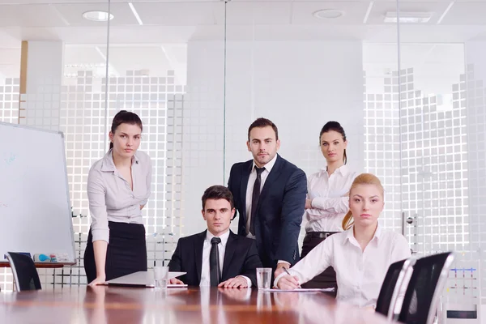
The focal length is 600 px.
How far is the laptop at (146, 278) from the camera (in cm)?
255.3
